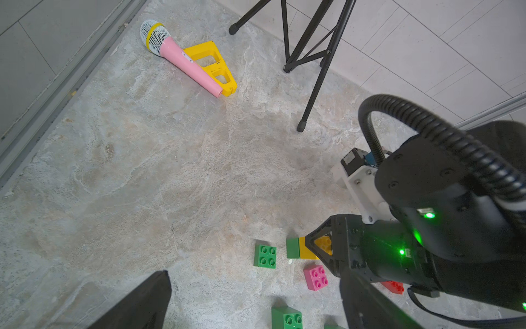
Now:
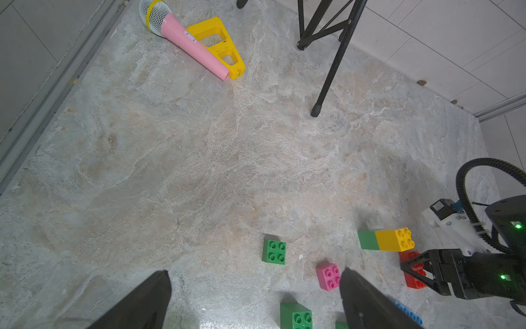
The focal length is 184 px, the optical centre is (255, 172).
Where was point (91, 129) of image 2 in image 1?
[89, 138]
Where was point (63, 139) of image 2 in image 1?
[60, 148]
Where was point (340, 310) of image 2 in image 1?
[328, 313]
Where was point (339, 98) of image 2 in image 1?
[321, 115]
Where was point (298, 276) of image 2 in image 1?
[288, 281]
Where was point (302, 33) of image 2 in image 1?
[287, 58]
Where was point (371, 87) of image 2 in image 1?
[349, 107]
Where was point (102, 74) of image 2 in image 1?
[102, 88]
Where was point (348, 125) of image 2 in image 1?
[330, 140]
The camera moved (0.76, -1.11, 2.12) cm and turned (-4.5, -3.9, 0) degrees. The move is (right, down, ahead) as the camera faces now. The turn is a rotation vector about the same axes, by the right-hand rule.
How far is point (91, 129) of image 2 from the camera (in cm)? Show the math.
Match in image 1: (89, 138)
Lens distortion: small
Without the rotation = (89, 138) rotated by (4.5, 3.9, 0) degrees = (108, 125)
Shift in x = 108 - 91 = 17 px
Pixels from centre = 108 - 255 = -147 px
Depth = (focal length × move right - pixels from centre × move ahead) / shift = (184 × 0.76 - (-147) × 2.12) / 17 = (139.84 - (-311.64)) / 17 = 451.48 / 17 = 26.6 cm
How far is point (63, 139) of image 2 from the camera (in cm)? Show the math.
Match in image 1: (60, 148)
Lens distortion: small
Without the rotation = (60, 148) rotated by (4.5, 3.9, 0) degrees = (83, 135)
Shift in x = 83 - 63 = 20 px
Pixels from centre = 83 - 255 = -172 px
Depth = (focal length × move right - pixels from centre × move ahead) / shift = (184 × 0.76 - (-172) × 2.12) / 20 = (139.84 - (-364.64)) / 20 = 504.48 / 20 = 25.2 cm
